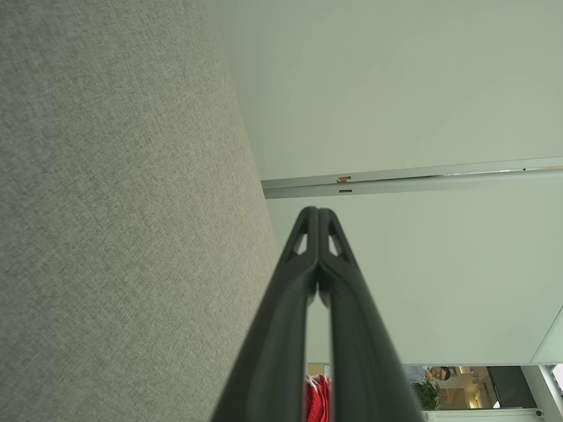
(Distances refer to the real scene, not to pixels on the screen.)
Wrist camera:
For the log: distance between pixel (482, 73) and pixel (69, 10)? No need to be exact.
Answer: 0.65 m
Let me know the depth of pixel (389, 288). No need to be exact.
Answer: 1.01 m
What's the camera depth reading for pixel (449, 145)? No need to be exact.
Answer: 0.65 m
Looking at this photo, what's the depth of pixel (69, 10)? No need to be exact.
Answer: 0.15 m
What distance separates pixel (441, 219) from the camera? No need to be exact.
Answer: 0.80 m
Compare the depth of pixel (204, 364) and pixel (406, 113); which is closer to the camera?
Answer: Pixel (204, 364)
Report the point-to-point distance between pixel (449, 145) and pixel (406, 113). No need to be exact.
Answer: 0.14 m
